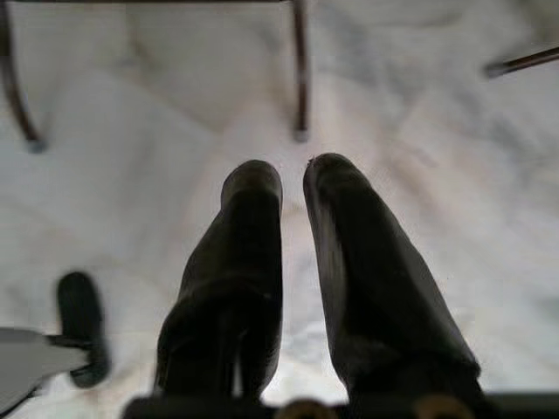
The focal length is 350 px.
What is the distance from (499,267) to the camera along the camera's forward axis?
2.419 ft

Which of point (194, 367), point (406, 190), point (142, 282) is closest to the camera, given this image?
point (194, 367)

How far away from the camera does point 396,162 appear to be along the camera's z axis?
69.3cm

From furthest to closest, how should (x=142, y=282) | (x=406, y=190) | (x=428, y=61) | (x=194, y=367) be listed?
(x=428, y=61)
(x=406, y=190)
(x=142, y=282)
(x=194, y=367)

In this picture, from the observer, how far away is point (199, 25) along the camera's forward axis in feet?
2.51

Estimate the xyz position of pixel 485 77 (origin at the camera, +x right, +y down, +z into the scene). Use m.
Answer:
(0.458, -0.287, 0.787)

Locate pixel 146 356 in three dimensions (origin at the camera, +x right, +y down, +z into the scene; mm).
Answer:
(-231, 261, 613)

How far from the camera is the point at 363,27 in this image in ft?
2.53

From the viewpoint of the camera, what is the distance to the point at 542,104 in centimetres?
78.9

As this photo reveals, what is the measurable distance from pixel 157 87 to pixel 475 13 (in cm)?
73.3

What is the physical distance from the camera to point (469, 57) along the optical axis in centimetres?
79.2

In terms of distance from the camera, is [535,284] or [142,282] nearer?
[142,282]

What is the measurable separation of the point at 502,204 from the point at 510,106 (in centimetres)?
22.4

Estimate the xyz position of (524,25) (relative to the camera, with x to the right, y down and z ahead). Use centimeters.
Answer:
(56.1, -41.3, 81.1)

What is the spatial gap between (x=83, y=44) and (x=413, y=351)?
2.950 ft

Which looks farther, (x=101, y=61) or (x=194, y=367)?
(x=101, y=61)

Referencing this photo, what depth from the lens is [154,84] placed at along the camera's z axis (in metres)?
0.74

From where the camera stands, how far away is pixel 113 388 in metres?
0.61

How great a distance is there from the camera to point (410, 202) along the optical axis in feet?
2.26

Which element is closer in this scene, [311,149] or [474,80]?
[311,149]

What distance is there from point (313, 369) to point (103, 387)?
0.36 metres

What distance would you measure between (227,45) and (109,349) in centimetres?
62.7

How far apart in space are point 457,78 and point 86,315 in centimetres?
86.7
